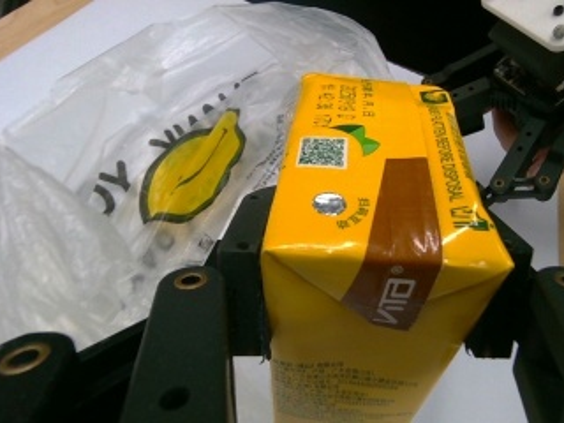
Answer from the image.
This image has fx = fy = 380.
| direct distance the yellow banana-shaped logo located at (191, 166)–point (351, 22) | 17.4 centimetres |
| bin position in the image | Not in this picture |
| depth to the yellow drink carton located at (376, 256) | 6.5 centimetres |
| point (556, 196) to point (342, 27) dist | 27.2 centimetres |
